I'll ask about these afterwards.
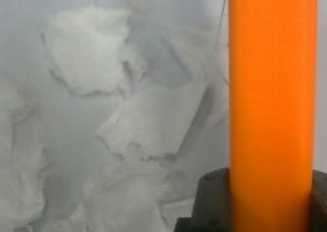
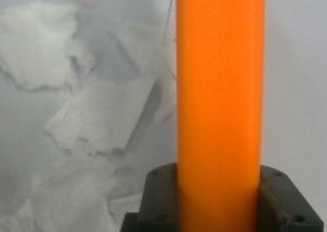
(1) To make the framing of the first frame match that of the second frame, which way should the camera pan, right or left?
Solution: right
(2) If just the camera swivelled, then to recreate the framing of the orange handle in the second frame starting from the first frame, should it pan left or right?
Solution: right
